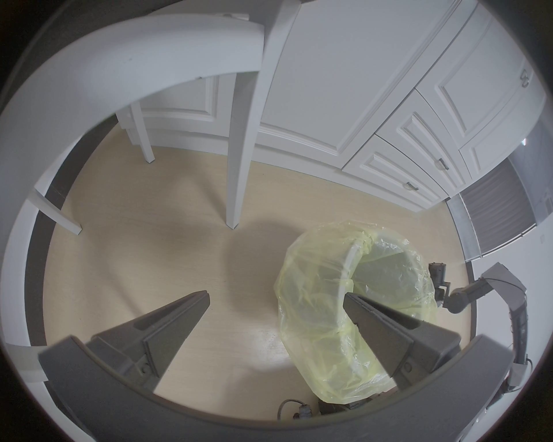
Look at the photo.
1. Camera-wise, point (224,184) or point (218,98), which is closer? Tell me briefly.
Going with point (218,98).
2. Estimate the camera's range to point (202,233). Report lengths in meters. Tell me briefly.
Around 0.359 m.
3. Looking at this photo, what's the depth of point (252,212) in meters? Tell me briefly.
Somewhere near 0.429 m.
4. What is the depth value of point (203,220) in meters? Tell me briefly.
Around 0.372 m.
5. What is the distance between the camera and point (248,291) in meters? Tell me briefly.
Roughly 0.336 m.
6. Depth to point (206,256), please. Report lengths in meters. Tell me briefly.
0.339 m.
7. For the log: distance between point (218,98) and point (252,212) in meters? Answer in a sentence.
It's about 0.320 m.
